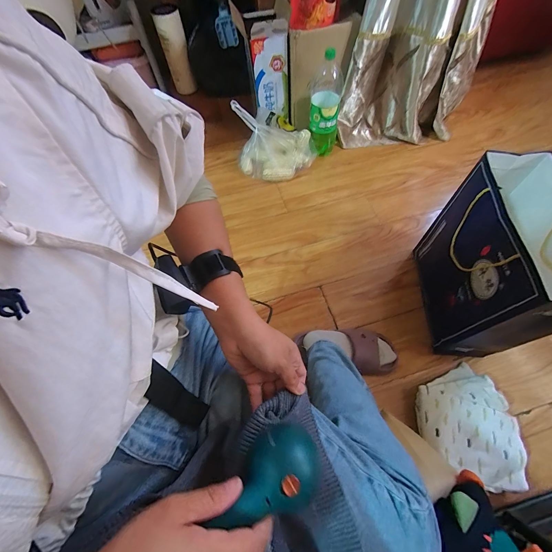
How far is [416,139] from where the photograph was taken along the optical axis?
1.050 meters

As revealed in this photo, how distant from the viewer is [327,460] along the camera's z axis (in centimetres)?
33.2

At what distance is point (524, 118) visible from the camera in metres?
1.192

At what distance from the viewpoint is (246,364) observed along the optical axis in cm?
33.4

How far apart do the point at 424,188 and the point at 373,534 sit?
3.299 ft

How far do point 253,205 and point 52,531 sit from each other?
0.903 m

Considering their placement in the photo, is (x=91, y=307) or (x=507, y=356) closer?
(x=91, y=307)

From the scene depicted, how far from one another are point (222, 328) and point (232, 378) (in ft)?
0.287

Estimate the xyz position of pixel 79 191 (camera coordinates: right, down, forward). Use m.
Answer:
(-0.118, -0.051, 0.167)

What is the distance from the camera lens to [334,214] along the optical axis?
94.3 centimetres

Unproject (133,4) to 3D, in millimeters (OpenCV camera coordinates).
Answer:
(-529, -1004, 1027)

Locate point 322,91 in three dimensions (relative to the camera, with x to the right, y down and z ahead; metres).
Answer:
(0.155, -0.616, 0.925)

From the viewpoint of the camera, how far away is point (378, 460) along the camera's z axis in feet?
1.199

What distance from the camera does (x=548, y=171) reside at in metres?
0.532

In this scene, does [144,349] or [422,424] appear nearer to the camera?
[144,349]

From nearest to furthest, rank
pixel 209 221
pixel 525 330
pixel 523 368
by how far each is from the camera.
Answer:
pixel 209 221 → pixel 525 330 → pixel 523 368

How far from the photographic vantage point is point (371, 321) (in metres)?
0.764

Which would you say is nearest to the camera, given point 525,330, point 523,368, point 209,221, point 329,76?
point 209,221

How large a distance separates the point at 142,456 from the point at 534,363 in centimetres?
88.8

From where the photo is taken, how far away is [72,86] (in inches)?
6.88

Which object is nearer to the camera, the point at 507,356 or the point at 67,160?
the point at 67,160

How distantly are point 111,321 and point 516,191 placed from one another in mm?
793

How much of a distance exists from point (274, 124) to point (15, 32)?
0.985 m
